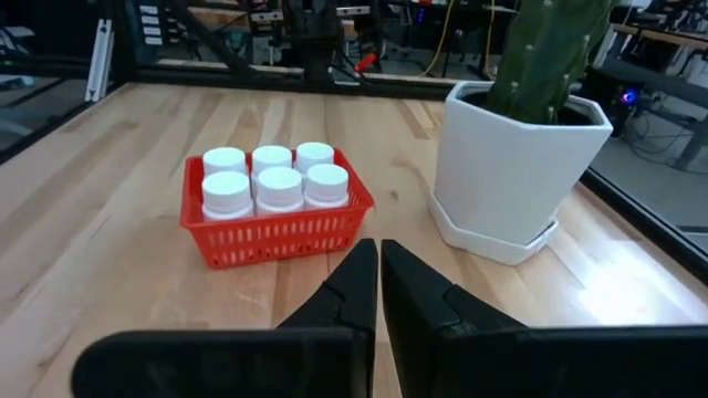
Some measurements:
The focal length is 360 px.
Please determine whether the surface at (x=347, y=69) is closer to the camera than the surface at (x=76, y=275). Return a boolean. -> false
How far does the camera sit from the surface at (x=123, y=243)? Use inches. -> roughly 12.6 inches
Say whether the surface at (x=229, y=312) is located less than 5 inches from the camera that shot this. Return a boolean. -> false
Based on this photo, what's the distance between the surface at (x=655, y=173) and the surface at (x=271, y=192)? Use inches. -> roughly 130.1 inches
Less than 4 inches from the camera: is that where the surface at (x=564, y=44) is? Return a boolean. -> false
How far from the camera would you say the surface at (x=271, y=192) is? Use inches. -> roughly 11.4 inches
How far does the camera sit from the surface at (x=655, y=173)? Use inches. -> roughly 103.9 inches
